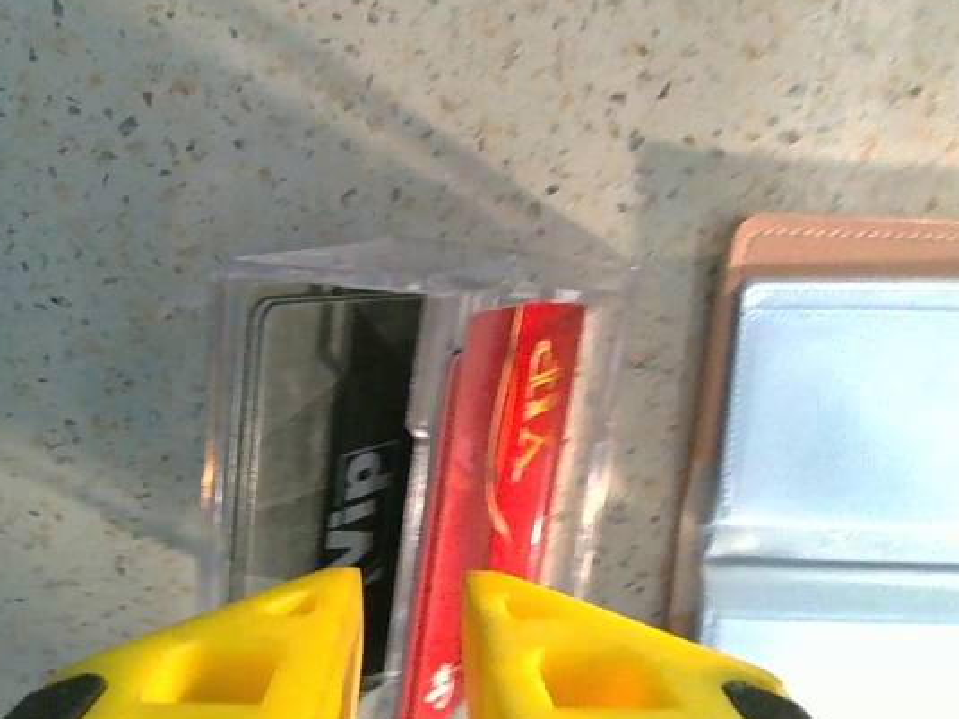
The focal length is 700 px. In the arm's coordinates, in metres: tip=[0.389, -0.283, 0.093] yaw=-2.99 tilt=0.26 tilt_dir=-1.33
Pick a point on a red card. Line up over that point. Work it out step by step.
Red card: pixel (518, 443)
Going straight down, the gripper lands at: (415, 522)
Offset right in the picture ≈ 0.020 m
Offset up in the picture ≈ 0.005 m
Picture right, in the arm's axes = (cos(yaw), sin(yaw)) = (cos(-2.99), sin(-2.99)) = (-0.989, -0.151)
Picture up, in the arm's axes = (-sin(yaw), cos(yaw)) = (0.151, -0.989)
Move = offset right * picture right + offset up * picture up = 0.020 * (-0.989, -0.151) + 0.005 * (0.151, -0.989) = (-0.019, -0.008) m
Target = tip + move = (0.389, -0.283) + (-0.019, -0.008) = (0.370, -0.291) m
Distance to move = sqrt((-0.019)^2 + (-0.008)^2) = 0.021 m
Lined up before moving (within 0.02 m)? 0.021 >= 0.02, so no
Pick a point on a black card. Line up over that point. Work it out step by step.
Black card: pixel (368, 497)
Going straight down, the gripper lands at: (415, 522)
Offset right in the picture ≈ -0.009 m
Offset up in the picture ≈ 0.000 m
Picture right, in the arm's axes = (cos(yaw), sin(yaw)) = (cos(-2.99), sin(-2.99)) = (-0.989, -0.151)
Picture up, in the arm's axes = (-sin(yaw), cos(yaw)) = (0.151, -0.989)
Move = offset right * picture right + offset up * picture up = -0.009 * (-0.989, -0.151) + 0.000 * (0.151, -0.989) = (0.009, 0.001) m
Target = tip + move = (0.389, -0.283) + (0.009, 0.001) = (0.398, -0.282) m
Distance to move = sqrt(0.009^2 + 0.001^2) = 0.009 m
Lined up before moving (within 0.02 m)? 0.009 < 0.02, so yes
